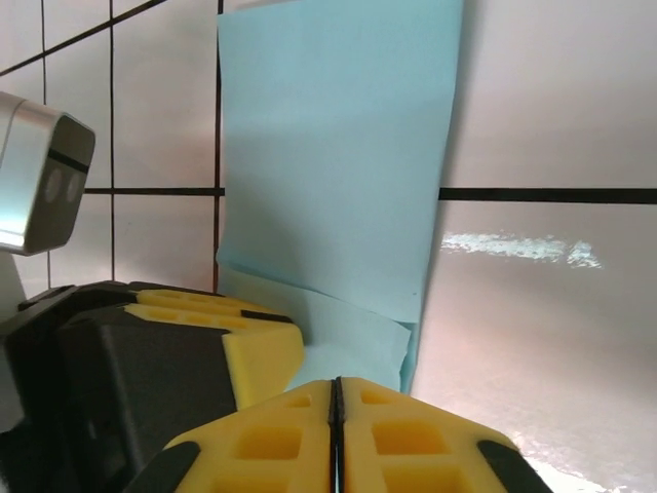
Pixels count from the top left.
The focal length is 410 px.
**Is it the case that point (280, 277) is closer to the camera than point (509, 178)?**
No.

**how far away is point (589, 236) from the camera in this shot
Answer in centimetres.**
10.7 centimeters.

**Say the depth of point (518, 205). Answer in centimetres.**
11.6 centimeters.

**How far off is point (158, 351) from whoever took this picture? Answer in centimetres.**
11.9 centimeters.

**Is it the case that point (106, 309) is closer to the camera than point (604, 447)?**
No.

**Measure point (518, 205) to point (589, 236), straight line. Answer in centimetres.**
2.0 centimeters.

